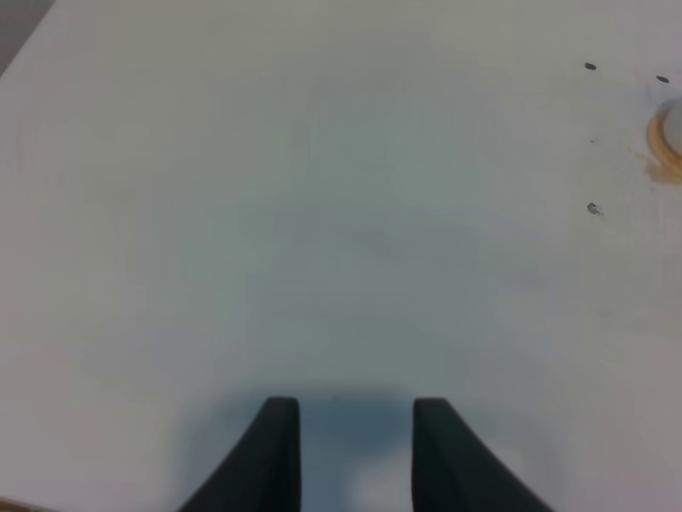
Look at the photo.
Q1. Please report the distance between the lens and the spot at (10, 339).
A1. The spot at (10, 339) sits about 0.342 metres away.

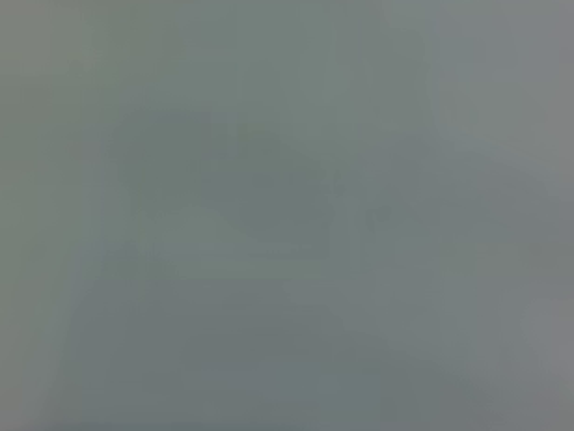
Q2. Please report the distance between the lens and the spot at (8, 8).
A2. The spot at (8, 8) sits about 0.423 metres away.

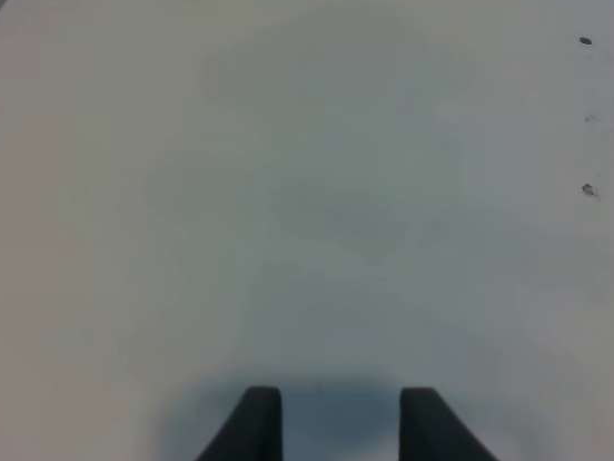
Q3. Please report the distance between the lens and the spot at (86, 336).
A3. The spot at (86, 336) sits about 0.346 metres away.

